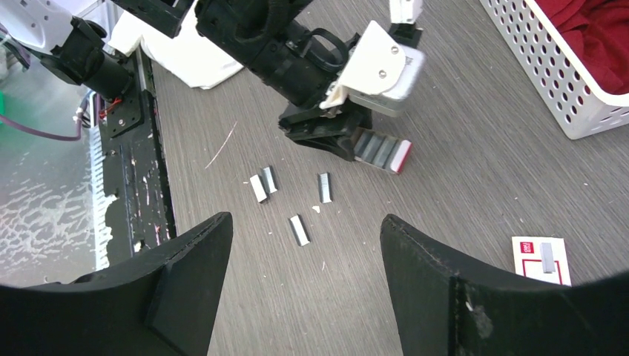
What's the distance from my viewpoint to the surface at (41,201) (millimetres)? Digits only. 543
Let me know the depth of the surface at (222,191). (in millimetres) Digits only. 425
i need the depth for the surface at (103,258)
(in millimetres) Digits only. 453
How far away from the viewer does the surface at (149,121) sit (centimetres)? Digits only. 51.7
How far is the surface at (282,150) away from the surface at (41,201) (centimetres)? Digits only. 45.0
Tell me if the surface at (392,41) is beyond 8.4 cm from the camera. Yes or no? Yes
